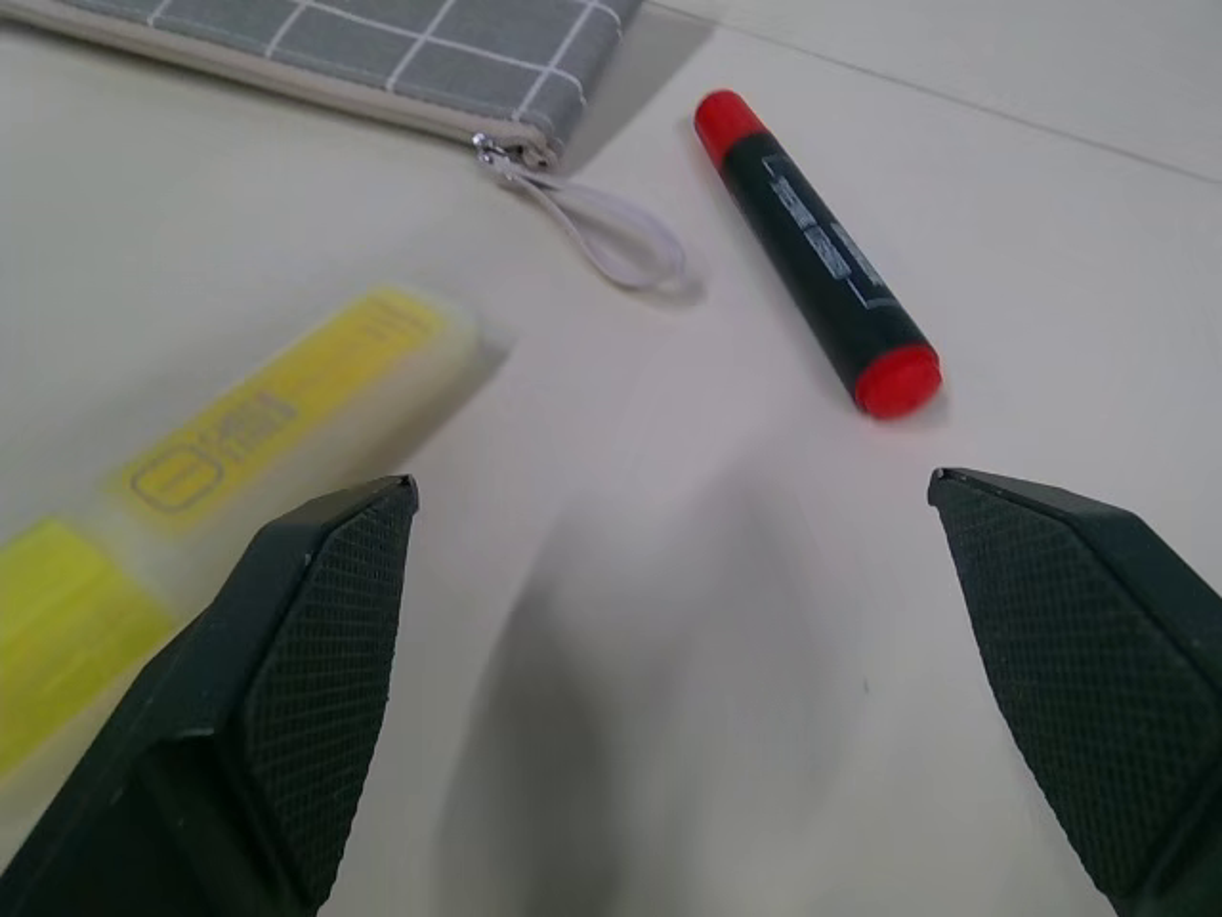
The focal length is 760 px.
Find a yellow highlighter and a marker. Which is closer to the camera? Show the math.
Yellow highlighter: at (111, 574), depth ~ 11.3 cm
Marker: at (884, 362), depth ~ 15.5 cm
Compare the depths: 11.3 < 15.5
Answer: yellow highlighter
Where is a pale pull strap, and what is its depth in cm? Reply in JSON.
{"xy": [652, 258], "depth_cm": 18.7}
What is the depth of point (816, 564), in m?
0.140
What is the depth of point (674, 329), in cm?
17.7
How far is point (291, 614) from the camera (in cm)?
6.5
